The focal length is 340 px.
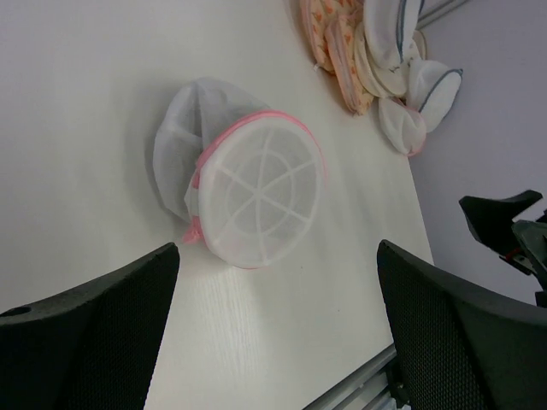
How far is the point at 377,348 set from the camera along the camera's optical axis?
0.554 m

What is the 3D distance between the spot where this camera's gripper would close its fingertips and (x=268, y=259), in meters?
0.203

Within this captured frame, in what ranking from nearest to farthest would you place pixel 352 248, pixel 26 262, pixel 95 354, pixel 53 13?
pixel 95 354, pixel 26 262, pixel 53 13, pixel 352 248

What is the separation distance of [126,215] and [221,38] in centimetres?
28.7

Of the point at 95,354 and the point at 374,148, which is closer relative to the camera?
the point at 95,354

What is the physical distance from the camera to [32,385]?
64mm

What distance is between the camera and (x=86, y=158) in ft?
0.970

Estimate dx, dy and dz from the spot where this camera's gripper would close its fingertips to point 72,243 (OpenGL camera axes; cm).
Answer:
(-16.8, -1.2, -12.3)

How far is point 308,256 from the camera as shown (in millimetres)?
481

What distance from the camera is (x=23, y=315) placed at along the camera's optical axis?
6.9cm

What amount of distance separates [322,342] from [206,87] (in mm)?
359

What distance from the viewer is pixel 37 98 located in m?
0.278

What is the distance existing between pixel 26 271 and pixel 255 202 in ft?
0.637

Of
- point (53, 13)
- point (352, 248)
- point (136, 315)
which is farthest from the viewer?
point (352, 248)

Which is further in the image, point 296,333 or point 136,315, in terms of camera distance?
point 296,333

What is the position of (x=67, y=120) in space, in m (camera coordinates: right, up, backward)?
(-0.186, 0.076, -0.292)

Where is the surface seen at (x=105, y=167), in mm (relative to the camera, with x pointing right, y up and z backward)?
(-159, 36, -305)

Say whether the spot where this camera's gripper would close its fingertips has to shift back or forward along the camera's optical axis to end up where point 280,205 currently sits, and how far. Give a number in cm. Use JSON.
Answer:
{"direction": "forward", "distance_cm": 20.6}

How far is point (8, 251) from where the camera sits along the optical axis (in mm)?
242

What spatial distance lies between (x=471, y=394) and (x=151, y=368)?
0.330ft

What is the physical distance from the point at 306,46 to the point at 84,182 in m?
0.473

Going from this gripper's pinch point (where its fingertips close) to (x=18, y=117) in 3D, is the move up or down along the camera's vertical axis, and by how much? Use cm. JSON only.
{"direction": "up", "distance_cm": 9.0}

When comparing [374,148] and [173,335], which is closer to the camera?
[173,335]

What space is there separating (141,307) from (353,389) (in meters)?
0.468

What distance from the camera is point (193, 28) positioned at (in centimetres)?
42.1

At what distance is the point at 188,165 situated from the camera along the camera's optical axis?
326 mm

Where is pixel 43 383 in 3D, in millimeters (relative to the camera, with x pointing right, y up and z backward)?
(-47, -35, -66)
